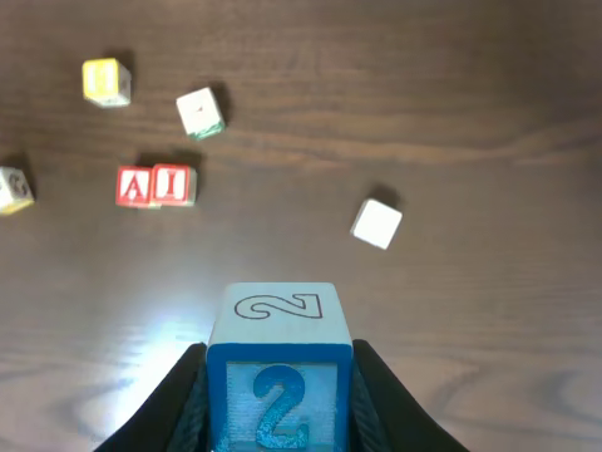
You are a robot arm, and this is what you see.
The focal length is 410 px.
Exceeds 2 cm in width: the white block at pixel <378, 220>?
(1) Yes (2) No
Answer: 1
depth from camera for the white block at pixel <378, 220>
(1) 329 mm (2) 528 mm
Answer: 1
